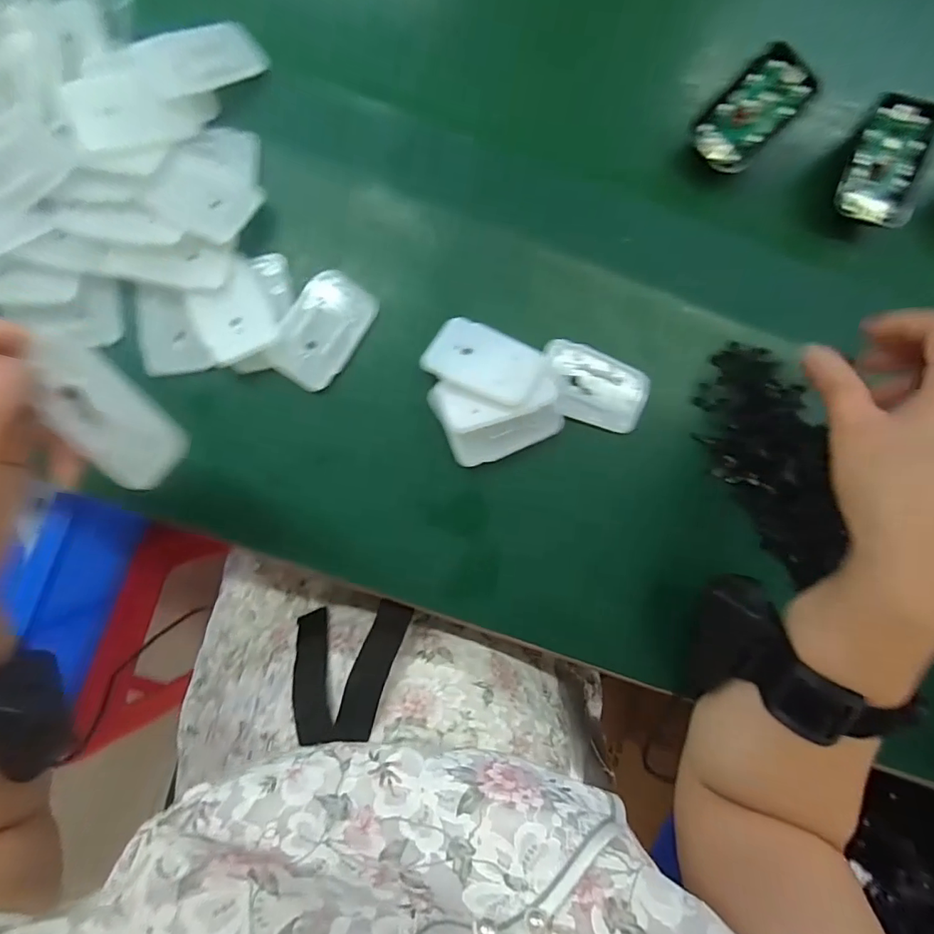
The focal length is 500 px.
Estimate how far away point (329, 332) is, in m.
0.312
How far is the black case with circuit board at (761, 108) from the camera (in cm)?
31.3
